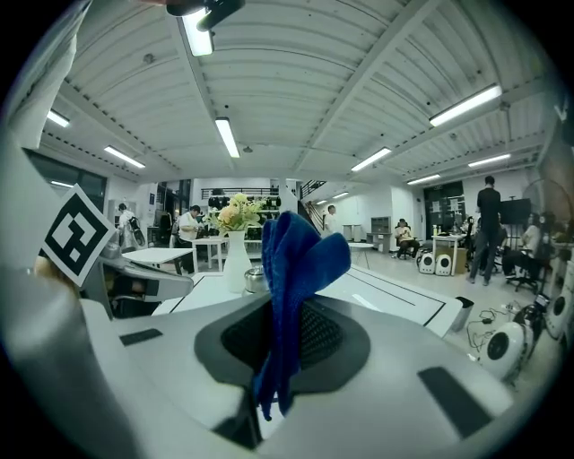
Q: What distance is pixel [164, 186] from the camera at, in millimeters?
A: It's 3598 millimeters away.
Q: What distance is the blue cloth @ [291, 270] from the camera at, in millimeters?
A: It's 92 millimeters away.
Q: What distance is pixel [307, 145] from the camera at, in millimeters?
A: It's 2766 millimeters away.
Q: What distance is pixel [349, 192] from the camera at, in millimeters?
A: It's 4880 millimeters away.
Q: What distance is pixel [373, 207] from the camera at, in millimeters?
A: It's 4207 millimeters away.
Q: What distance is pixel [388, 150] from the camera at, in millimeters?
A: It's 2034 millimeters away.
